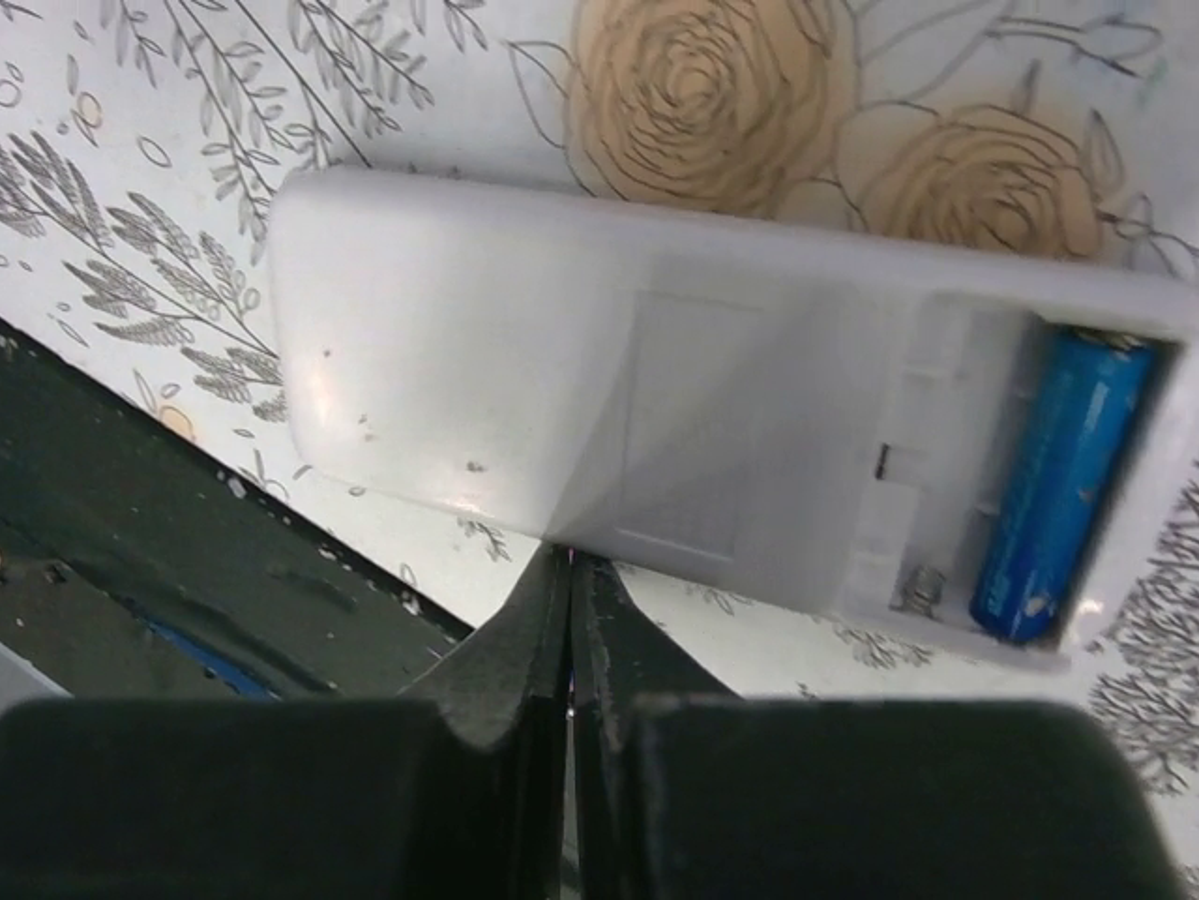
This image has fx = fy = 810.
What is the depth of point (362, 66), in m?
0.13
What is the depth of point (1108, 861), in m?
0.03
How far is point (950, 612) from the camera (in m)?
0.12
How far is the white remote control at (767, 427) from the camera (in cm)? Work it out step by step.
True span ≈ 13.0 cm
Endpoints: (283, 361), (1183, 484)
Apparent span = √((1183 − 283)² + (484 − 361)²) = 908 px
Distance = focal length × true span / apparent span = 810 × 13.0 / 908 = 11.6 cm
